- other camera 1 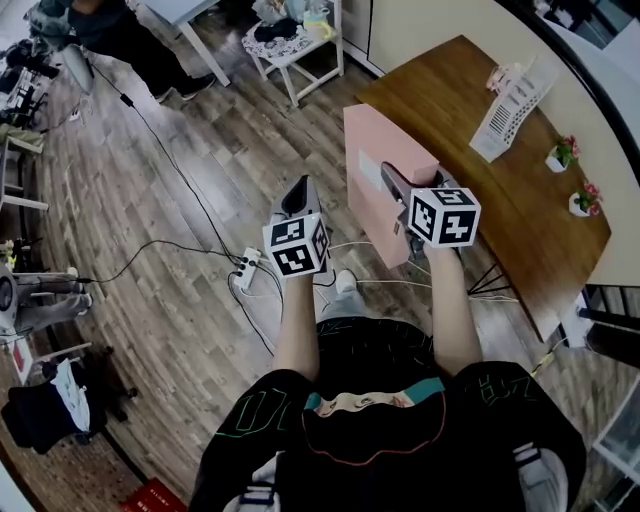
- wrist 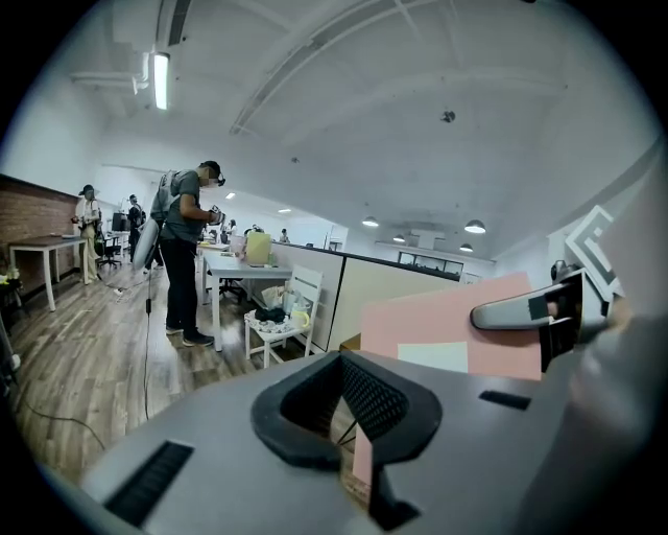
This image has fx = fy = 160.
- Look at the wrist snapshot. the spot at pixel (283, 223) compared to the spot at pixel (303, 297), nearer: The spot at pixel (303, 297)
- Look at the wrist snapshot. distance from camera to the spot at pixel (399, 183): 3.8 meters
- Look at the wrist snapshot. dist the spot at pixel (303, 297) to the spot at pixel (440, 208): 5.2 meters
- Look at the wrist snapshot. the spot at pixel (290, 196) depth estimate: 4.1 meters
